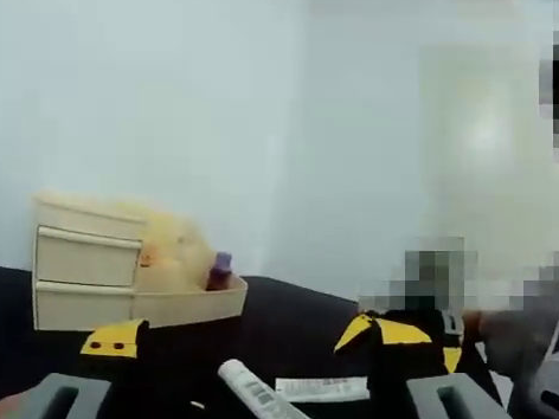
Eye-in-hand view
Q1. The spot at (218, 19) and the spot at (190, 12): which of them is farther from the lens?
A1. It would be the spot at (218, 19).

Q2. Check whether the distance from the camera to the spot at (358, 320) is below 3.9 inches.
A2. nope

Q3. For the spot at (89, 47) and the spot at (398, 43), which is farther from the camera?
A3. The more distant is the spot at (398, 43).

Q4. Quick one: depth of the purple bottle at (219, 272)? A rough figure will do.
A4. Somewhere near 16 inches.

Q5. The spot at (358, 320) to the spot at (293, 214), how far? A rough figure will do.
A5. Just about 24 inches.

